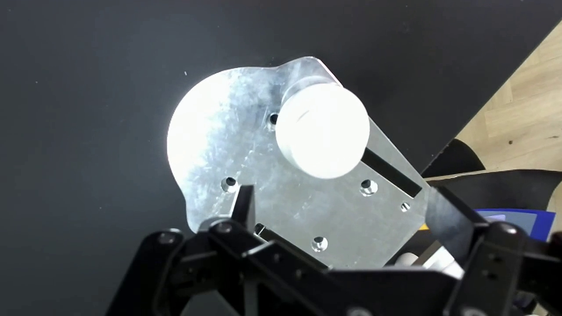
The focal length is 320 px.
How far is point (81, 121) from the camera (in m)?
0.29
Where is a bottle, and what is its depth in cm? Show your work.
Pixel: (323, 131)
Edges: (280, 109), (365, 149)
Size in pixels = sqrt((365 - 280)^2 + (149 - 109)^2) = 94 px
Real size ≈ 5.4 cm
Depth = focal length * real size / size in pixels = 320 * 5.4 / 94 = 18.4 cm
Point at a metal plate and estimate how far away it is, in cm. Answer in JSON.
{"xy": [210, 131], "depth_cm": 26.9}
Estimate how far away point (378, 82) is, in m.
0.27
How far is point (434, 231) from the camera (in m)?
0.15
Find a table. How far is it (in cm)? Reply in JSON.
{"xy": [79, 145], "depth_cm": 29.8}
